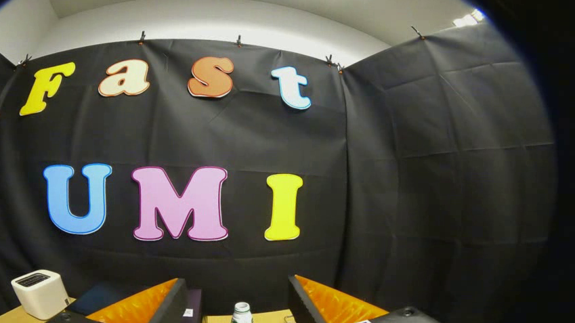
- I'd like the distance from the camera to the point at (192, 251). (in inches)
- Looks like 27.6 in.
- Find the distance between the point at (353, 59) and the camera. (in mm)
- It's 1451 mm away.
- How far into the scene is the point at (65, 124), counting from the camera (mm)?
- It's roughly 595 mm from the lens.
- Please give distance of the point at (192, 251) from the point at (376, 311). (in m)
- 0.794 m or so.
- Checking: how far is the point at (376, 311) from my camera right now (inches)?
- 3.2 in.
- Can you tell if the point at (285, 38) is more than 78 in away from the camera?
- No
